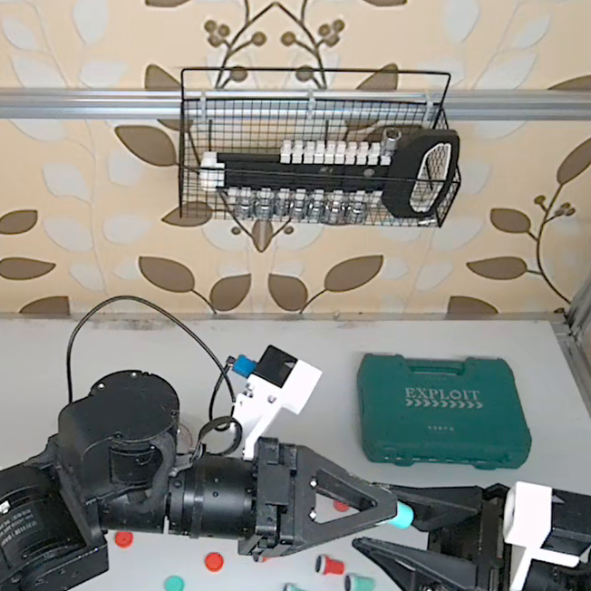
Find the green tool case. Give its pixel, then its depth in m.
(470, 411), 1.038 m
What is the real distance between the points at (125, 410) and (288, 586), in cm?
58.6
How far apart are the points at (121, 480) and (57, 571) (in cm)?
6.6
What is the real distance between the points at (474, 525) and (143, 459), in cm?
24.7
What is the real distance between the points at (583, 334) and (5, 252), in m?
1.07
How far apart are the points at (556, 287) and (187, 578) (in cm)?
84.8
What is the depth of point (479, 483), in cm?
100.8
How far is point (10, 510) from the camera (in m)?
0.41
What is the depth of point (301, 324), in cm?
122.8
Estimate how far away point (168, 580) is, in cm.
91.7
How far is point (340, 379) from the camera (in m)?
1.12
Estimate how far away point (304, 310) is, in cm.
126.2
